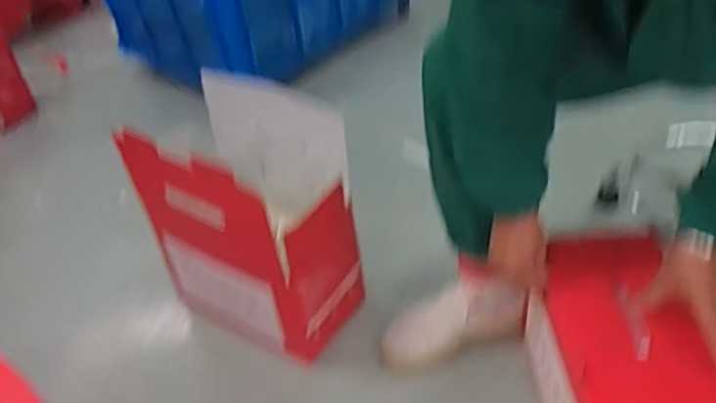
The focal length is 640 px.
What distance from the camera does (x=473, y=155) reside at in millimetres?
792

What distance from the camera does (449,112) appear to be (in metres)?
0.790

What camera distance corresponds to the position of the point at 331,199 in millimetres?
916

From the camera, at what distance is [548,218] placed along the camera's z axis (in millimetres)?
1285

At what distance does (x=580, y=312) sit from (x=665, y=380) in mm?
129

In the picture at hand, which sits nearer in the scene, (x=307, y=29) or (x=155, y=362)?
(x=155, y=362)

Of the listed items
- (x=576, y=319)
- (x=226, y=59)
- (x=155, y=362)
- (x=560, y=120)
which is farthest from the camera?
(x=226, y=59)

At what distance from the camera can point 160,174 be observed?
3.005 feet

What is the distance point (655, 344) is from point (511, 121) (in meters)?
0.313

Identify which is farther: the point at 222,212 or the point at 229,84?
the point at 229,84

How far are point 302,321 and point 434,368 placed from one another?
0.217m

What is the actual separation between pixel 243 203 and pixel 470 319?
0.398 meters

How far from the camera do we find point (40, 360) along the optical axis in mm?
1320

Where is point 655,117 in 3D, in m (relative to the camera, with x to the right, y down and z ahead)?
(0.552, -0.155, 1.179)

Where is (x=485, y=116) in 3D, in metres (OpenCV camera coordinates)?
(0.150, -0.099, 0.745)

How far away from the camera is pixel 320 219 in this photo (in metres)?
0.908

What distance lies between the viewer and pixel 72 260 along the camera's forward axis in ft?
4.649

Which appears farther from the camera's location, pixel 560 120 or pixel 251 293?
pixel 560 120

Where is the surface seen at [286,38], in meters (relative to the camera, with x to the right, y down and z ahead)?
(-0.191, -0.432, 1.686)

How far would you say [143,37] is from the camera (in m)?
1.797

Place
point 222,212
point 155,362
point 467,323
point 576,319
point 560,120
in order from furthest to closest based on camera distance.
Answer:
point 560,120 > point 155,362 > point 467,323 > point 222,212 > point 576,319

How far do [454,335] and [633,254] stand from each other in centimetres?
29.1

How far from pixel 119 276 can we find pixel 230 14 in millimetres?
660
